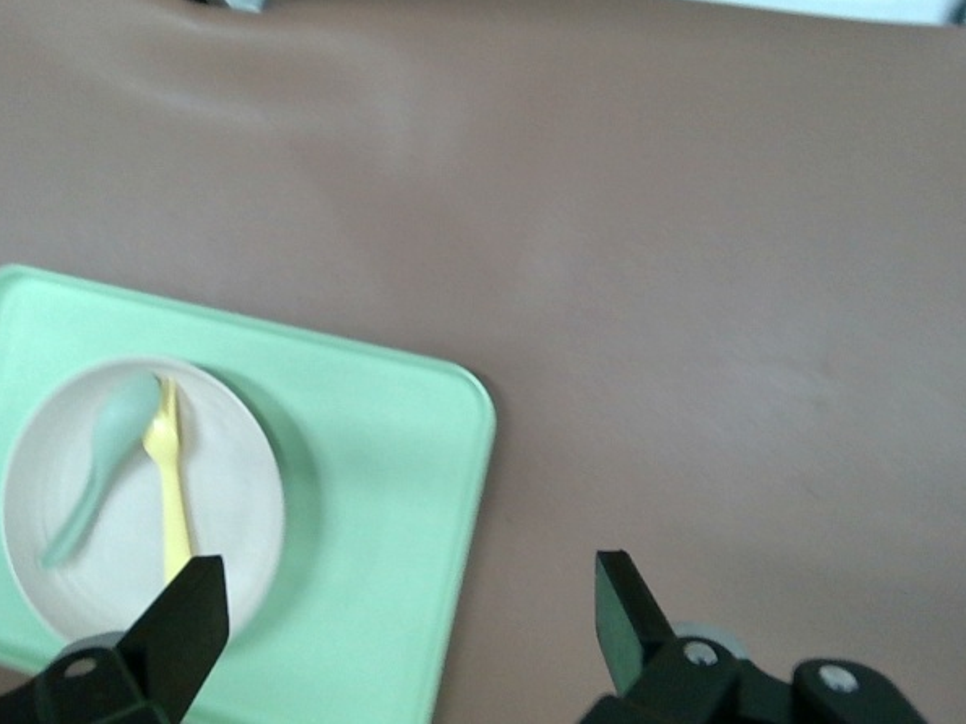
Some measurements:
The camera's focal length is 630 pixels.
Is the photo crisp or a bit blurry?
A bit blurry
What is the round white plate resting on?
The plate is resting on a light green tray.
How far is the plate at (239, 479) from the end effector fingertips?
11.2 inches
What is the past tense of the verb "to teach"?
Taught
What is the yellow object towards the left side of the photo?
A fork
